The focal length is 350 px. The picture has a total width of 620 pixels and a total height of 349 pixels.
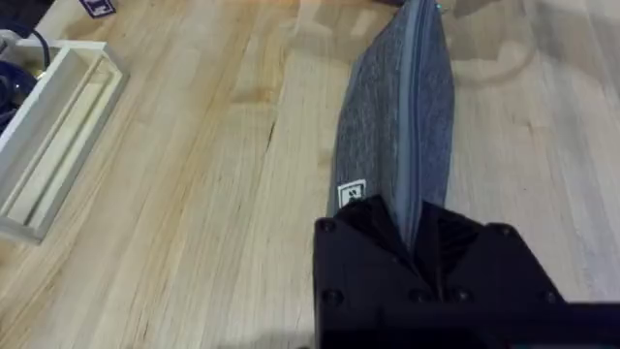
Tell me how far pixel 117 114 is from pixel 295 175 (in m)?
0.189

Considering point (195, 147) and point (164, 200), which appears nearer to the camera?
point (164, 200)

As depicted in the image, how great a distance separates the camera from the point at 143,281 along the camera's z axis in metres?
0.255

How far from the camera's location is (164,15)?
40.3 centimetres

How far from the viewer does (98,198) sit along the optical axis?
0.961 feet

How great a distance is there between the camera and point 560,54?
315mm

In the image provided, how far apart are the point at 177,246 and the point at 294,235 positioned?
8.9cm

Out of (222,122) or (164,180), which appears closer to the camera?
(164,180)

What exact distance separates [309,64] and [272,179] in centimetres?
12.9

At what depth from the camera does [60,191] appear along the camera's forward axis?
0.293 metres

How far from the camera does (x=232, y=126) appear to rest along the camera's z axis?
315 mm

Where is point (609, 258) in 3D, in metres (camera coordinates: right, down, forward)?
(0.197, 0.052, 0.230)

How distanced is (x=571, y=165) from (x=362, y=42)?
0.680 feet

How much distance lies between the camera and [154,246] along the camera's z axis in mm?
267

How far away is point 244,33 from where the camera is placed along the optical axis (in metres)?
0.374

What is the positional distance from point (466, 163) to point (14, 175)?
360mm

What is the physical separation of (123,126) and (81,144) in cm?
3.8

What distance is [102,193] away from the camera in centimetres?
29.5

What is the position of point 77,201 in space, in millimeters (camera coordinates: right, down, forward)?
(-192, 19, 294)

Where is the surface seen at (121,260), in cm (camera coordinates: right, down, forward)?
(-13.9, 6.2, 26.4)
